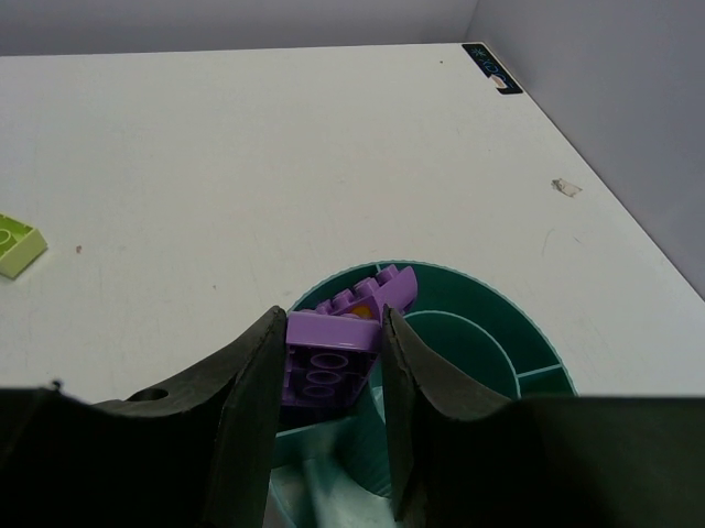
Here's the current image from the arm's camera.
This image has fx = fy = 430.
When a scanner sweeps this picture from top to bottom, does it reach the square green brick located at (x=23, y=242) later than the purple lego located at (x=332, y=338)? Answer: no
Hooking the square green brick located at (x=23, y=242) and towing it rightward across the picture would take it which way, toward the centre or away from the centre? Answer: toward the centre
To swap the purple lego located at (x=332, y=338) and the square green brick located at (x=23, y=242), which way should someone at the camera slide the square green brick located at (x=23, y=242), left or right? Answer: right
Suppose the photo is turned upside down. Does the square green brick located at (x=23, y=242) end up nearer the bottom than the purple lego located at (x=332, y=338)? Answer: yes
